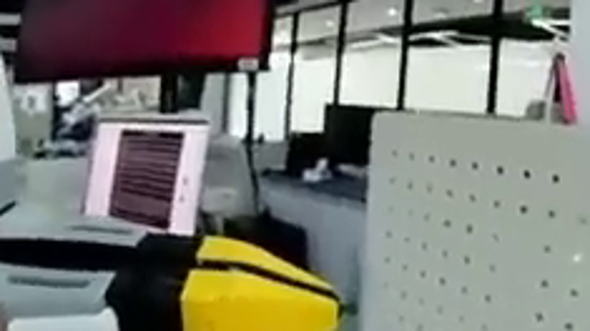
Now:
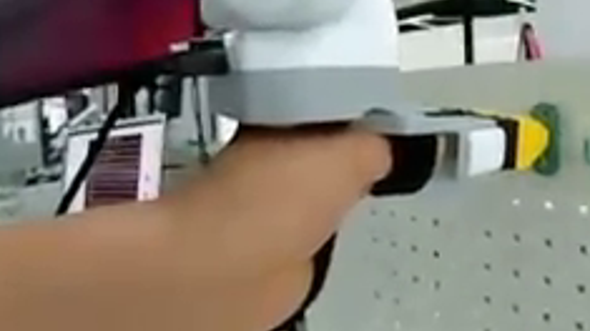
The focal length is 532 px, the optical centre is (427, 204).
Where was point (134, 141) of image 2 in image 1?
[173, 139]
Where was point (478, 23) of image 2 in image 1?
[505, 46]
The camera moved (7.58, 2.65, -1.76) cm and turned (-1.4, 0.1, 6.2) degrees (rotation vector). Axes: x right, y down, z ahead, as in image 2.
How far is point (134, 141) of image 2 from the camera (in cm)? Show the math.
Same point in image 1: (173, 139)
Lens distortion: too large to triangulate
Depth by eye ≈ 80.1 cm
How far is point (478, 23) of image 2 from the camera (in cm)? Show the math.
Same point in image 1: (505, 46)
Lens distortion: too large to triangulate
Depth by eye ≈ 397.8 cm
